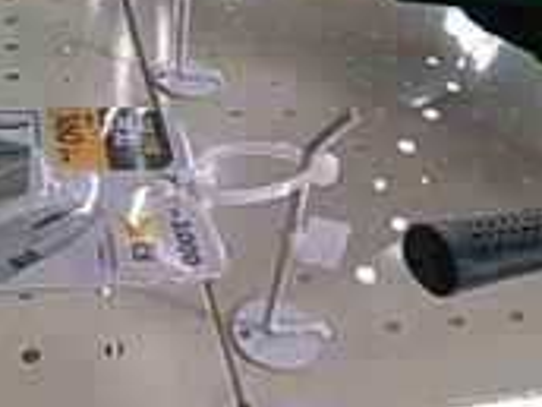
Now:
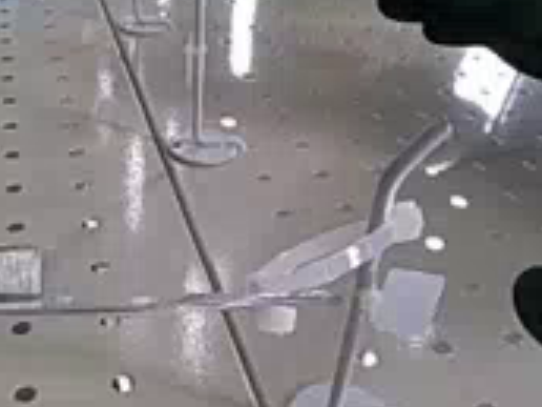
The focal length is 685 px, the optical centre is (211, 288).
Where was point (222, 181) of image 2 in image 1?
[198, 114]
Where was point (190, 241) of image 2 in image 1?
hidden
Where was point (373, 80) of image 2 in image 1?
[349, 18]
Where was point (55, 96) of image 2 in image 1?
[52, 18]
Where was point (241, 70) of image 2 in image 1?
out of view
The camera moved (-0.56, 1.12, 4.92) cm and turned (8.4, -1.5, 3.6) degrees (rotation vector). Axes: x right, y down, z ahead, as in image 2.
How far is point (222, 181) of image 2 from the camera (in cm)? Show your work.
Match in image 1: (198, 114)
Lens distortion: small
Corrected for the turn = (198, 114) rotated by (-8.4, 1.5, -3.6) degrees = (209, 218)
Parallax in y = 218 - 181 = 37 px
Pixels from centre = 218 - 288 = -70 px
Depth = (focal length * move down - pixels from centre * move ahead) / parallax = (685 * 1.12 - (-70) * 4.92) / 37 = (767.2 - (-344.4)) / 37 = 1111.6 / 37 = 30.0 cm
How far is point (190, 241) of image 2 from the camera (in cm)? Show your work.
Match in image 1: hidden, so can't triangulate
Depth by eye ~ 27.0 cm
